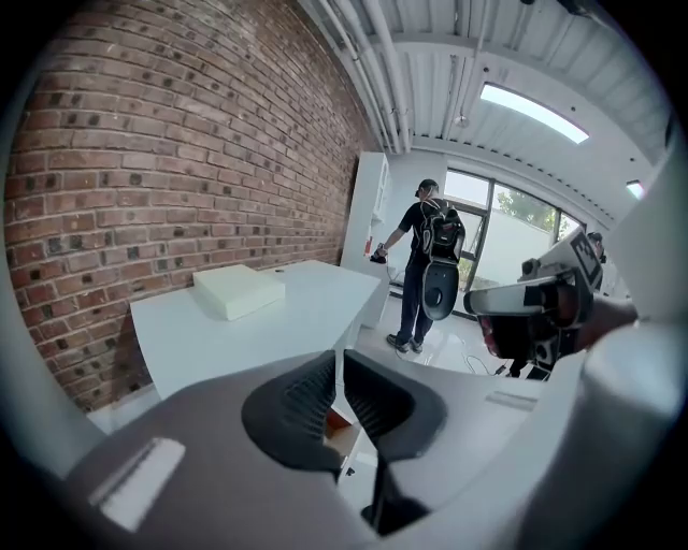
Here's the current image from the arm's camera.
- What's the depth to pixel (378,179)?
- 1.51 m
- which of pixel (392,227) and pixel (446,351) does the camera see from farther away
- pixel (392,227)
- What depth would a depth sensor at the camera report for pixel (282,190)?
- 0.85 m
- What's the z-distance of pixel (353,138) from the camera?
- 1.39 m
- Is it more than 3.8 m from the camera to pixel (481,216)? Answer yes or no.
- no
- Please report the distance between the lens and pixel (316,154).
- 1.00 m
